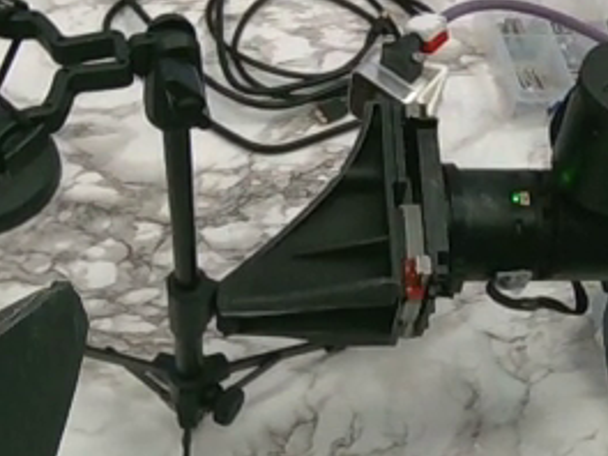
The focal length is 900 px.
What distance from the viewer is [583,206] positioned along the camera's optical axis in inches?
15.77

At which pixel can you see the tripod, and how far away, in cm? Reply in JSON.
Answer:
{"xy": [185, 261], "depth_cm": 39.6}

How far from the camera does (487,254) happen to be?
41.7 centimetres

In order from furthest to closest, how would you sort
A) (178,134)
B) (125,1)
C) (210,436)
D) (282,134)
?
(125,1), (282,134), (210,436), (178,134)

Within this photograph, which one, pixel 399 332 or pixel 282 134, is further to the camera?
pixel 282 134

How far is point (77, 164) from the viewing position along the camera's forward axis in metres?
0.650

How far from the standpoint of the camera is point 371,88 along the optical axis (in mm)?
480

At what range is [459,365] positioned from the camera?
0.580m

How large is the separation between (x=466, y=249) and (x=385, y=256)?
0.041 meters

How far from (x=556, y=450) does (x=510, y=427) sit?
31 millimetres

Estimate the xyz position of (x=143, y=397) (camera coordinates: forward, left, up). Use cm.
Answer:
(55.0, 9.4, -10.0)

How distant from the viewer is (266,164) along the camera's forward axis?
0.666 metres

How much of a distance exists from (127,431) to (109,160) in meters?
0.207

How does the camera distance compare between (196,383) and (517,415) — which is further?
(517,415)

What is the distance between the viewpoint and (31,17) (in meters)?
0.305

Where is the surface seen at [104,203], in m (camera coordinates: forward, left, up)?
(0.632, 0.135, 0.017)

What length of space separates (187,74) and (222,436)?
0.301 meters

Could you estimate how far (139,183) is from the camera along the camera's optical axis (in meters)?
0.645
